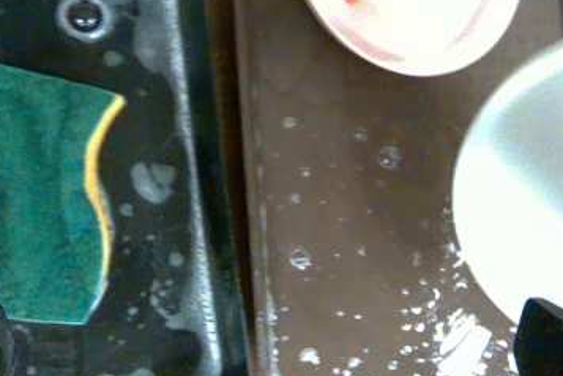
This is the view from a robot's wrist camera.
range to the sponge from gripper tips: 20.7 centimetres
